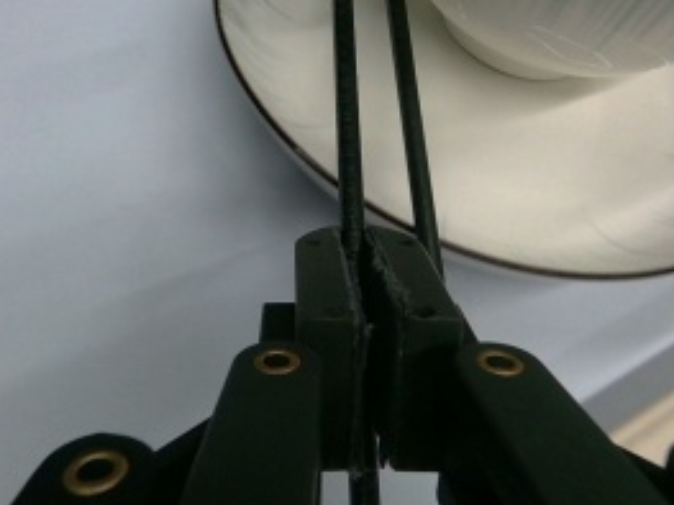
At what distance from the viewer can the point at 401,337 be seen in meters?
0.08

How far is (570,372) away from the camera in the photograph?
15.5 cm

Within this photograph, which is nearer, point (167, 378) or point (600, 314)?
point (167, 378)

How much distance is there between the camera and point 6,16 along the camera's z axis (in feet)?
0.59

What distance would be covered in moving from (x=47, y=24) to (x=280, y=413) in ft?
0.58

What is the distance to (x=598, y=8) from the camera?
0.13 meters

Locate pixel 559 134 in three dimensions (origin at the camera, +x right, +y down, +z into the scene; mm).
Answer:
(72, -38, 183)

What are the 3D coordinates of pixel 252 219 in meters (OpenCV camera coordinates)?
(-0.025, -0.010, 0.160)

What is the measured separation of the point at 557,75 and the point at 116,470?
17.9cm

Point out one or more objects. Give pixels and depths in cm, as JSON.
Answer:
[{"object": "plate", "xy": [593, 173], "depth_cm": 17.8}]

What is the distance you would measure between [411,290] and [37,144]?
131mm

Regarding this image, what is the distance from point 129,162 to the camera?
6.36 inches

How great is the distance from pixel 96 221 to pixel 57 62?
0.06 m

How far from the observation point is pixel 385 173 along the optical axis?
0.546ft

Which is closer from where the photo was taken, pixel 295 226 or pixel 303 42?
pixel 295 226

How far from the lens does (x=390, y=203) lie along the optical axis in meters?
0.16

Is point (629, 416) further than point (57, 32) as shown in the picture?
No

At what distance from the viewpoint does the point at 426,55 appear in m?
0.19
